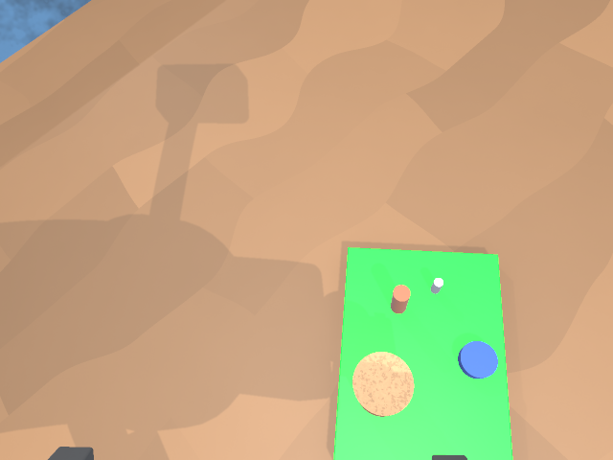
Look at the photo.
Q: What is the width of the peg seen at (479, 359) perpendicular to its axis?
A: Approx. 1.6 centimetres
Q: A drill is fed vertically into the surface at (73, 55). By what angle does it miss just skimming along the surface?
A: Approx. 90 deg
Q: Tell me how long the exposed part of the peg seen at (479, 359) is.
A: Approx. 0.6 centimetres
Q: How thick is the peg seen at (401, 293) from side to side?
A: Approx. 0.7 centimetres
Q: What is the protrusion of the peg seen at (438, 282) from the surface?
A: Approx. 1.2 centimetres
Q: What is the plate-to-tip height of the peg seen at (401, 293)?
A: Approx. 2.4 centimetres
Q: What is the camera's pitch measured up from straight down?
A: Approx. 25 deg
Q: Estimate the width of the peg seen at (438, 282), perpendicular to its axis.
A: Approx. 0.4 centimetres
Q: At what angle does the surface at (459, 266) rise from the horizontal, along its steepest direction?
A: Approx. 0 deg
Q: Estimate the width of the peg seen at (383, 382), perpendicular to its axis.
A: Approx. 2.2 centimetres
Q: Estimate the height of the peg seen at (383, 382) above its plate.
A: Approx. 4.1 centimetres
